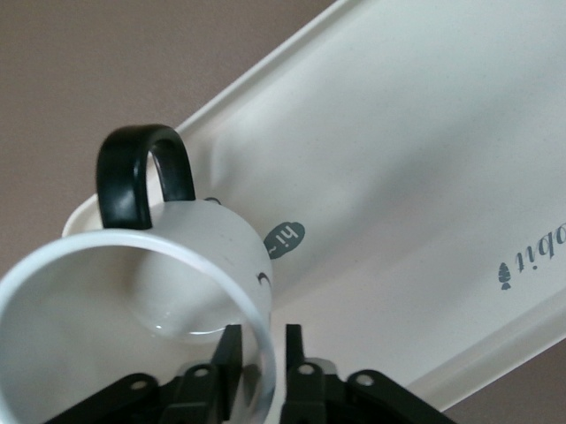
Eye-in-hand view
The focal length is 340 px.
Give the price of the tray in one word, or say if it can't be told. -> Unknown
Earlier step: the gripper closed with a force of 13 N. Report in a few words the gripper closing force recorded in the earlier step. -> 13 N
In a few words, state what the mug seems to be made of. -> Glazed ceramic
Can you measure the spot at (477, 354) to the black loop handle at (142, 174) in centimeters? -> 21.5 cm
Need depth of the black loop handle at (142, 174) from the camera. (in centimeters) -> 11.0 cm
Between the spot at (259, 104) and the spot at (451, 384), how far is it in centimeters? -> 20.3 cm
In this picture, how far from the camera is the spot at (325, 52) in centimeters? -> 17.3 cm
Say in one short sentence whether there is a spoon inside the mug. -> No, there is no spoon in the mug.
